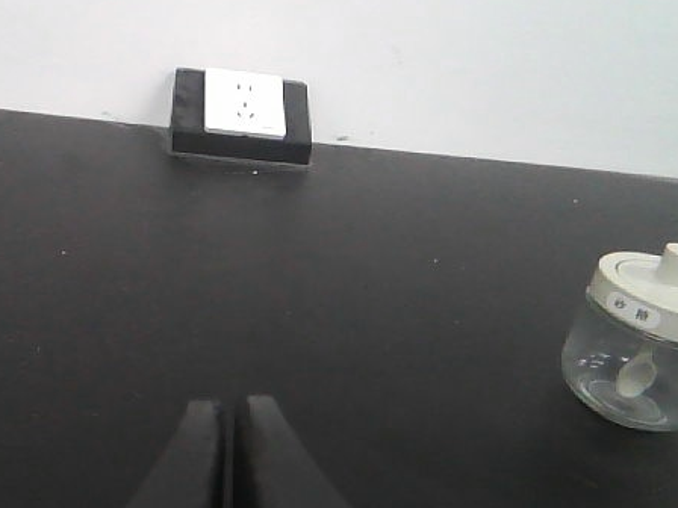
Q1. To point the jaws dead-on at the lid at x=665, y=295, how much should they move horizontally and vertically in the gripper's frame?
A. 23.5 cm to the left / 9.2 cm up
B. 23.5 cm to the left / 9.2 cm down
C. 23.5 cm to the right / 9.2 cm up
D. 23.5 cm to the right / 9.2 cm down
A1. D

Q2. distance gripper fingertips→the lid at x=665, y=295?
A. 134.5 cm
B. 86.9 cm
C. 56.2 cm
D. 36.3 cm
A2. D

